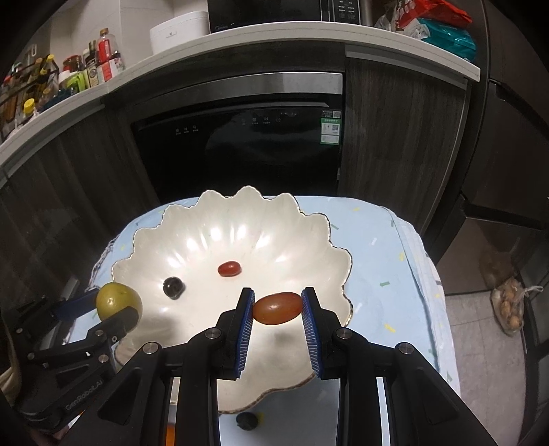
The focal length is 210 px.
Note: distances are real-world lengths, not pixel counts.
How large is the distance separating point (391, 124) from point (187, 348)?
516mm

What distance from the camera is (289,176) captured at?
0.529 m

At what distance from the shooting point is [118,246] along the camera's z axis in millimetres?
319

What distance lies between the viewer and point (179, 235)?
283 millimetres

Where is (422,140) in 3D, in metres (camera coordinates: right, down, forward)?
(0.347, -0.229, 0.382)

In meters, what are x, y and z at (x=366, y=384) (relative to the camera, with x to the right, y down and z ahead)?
(0.026, 0.043, 0.047)

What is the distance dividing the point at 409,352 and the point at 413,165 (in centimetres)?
52.9

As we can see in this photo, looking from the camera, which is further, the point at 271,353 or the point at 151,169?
the point at 151,169

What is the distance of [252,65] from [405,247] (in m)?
0.445

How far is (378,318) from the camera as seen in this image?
211mm

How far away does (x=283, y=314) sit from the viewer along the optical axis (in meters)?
0.108

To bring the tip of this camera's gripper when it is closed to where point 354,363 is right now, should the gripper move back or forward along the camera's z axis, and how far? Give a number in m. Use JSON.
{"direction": "back", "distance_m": 0.073}

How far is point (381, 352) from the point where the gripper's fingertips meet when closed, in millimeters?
76

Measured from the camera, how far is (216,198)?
298mm

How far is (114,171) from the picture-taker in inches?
18.22

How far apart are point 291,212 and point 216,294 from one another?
140mm

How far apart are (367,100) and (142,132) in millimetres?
585

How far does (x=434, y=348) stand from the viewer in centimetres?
16.7

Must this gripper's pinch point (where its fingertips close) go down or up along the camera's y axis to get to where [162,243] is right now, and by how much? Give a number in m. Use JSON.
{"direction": "up", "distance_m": 0.027}

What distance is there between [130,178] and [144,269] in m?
0.471

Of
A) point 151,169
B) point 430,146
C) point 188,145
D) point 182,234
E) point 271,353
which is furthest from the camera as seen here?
point 151,169

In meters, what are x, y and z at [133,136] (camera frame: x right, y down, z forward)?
(-0.425, -0.295, 0.468)

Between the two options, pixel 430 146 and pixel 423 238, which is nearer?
pixel 430 146

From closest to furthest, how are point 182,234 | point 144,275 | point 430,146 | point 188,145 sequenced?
point 144,275 < point 182,234 < point 430,146 < point 188,145

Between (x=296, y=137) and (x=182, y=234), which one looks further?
(x=296, y=137)

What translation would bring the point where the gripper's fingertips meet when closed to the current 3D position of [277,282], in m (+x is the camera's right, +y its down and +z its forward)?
(-0.001, 0.020, 0.126)

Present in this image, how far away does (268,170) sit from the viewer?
0.523 meters
